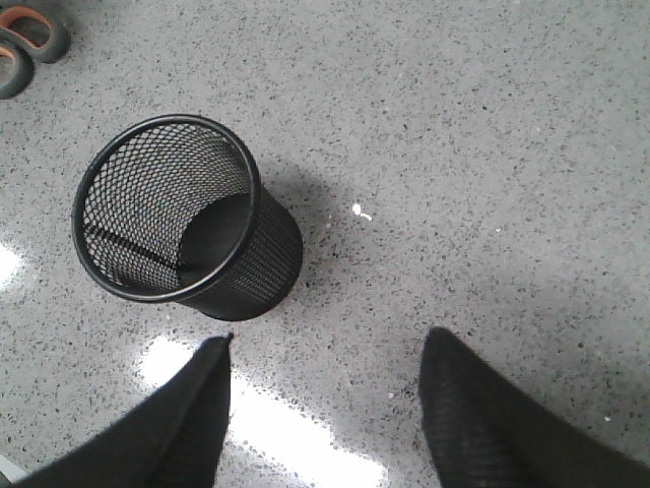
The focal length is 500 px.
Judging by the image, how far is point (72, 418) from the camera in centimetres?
29.9

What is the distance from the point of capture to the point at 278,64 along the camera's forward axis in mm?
349

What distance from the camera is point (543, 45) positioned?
0.317 metres

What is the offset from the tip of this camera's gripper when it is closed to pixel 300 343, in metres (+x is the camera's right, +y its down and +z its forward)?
(-0.017, 0.032, 0.171)

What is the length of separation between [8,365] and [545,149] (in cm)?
35.7

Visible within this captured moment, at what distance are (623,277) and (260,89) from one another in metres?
0.250

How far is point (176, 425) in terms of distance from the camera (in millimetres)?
77

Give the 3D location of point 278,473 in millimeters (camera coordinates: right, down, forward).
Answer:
(-27, 129, 269)

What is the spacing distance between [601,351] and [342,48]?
0.244 metres

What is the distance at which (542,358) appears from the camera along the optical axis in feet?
0.862

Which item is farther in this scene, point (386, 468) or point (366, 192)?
point (366, 192)

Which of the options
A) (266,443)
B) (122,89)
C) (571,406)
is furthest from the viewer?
(122,89)

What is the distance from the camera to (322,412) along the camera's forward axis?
0.901ft

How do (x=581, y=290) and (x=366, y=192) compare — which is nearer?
(x=581, y=290)

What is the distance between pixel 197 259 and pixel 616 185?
0.816 feet

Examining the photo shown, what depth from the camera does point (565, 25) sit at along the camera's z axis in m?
0.319

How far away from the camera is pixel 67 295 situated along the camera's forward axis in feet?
1.065

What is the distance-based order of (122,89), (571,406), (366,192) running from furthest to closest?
(122,89) → (366,192) → (571,406)

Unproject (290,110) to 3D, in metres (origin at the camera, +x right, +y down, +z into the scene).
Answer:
(-0.026, -0.083, 0.335)

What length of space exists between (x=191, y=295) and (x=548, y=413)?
0.520 feet

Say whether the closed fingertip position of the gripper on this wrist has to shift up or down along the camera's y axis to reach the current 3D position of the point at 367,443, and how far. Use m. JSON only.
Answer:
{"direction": "down", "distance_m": 0.080}

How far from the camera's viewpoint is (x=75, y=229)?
0.747 ft

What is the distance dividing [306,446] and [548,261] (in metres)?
0.167

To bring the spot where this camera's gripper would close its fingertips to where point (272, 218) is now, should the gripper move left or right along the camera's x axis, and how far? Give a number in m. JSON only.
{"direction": "left", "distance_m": 0.029}

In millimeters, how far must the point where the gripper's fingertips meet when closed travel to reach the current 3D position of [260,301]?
167

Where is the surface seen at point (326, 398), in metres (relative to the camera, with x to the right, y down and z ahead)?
(-0.001, 0.091, 0.276)

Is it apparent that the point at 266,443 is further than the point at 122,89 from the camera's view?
No
